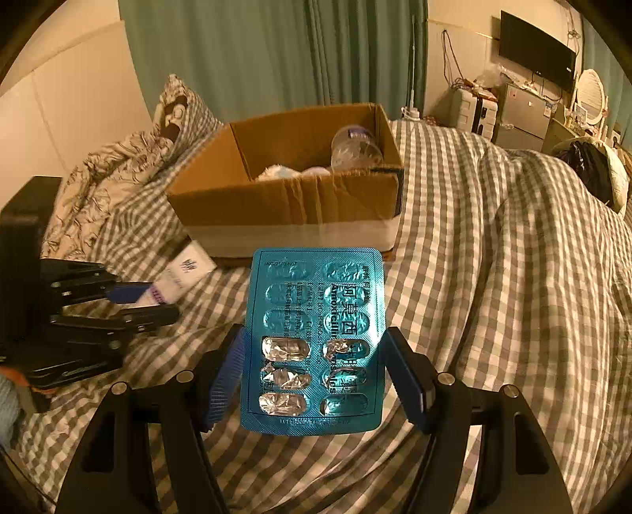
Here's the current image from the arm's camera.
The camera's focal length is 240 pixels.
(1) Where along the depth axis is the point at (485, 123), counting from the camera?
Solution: 109.3 centimetres.
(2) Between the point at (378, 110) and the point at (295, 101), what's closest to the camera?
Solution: The point at (378, 110).
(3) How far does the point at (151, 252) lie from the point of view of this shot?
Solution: 28.2 centimetres.
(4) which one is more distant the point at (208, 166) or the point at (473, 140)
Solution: The point at (473, 140).
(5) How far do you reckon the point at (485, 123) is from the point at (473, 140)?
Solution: 126.7 centimetres.
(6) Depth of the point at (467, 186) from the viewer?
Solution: 27.9 centimetres.
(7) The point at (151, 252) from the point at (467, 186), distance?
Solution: 44.6 centimetres.
